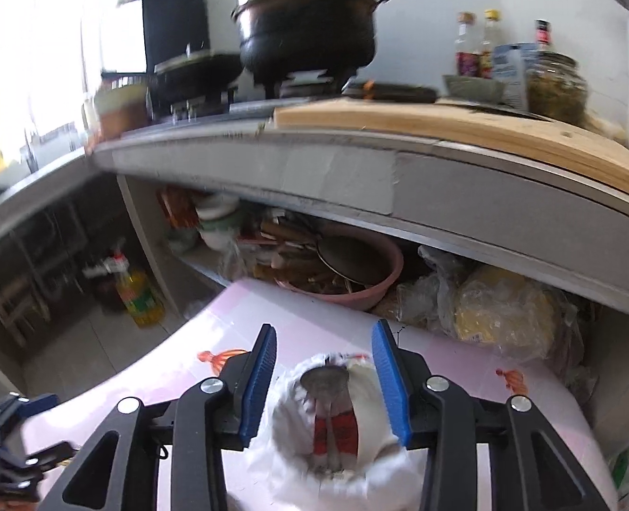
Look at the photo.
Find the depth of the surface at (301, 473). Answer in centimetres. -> 13.9 centimetres
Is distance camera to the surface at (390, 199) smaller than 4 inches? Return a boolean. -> False
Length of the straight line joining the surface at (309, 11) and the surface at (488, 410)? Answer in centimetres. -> 51.7 centimetres
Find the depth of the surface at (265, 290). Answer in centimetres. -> 51.2 centimetres
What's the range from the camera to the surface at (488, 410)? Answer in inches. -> 2.6 inches
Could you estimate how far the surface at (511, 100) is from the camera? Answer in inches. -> 15.7 inches
